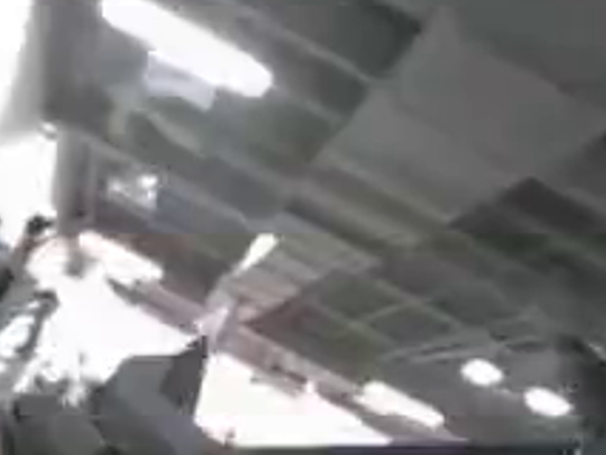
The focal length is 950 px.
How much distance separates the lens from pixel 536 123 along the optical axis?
17.755ft

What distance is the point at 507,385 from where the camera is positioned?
10.213m

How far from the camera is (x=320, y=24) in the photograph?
20.588 ft

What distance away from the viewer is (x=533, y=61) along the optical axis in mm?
4813

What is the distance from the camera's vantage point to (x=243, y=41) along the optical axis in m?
7.081

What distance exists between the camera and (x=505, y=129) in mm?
5678
